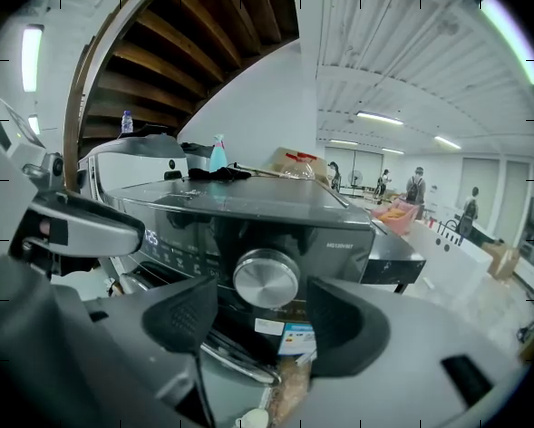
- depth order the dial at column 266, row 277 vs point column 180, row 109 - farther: point column 180, row 109
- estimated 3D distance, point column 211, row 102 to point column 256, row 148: 0.84 m
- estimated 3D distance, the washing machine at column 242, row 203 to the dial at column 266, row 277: 0.09 m
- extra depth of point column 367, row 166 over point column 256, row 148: 3.83 m
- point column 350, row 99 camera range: 2.25 m
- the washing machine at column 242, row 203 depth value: 0.16 m
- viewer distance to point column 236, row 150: 1.51 m
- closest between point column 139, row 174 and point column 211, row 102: point column 139, row 174
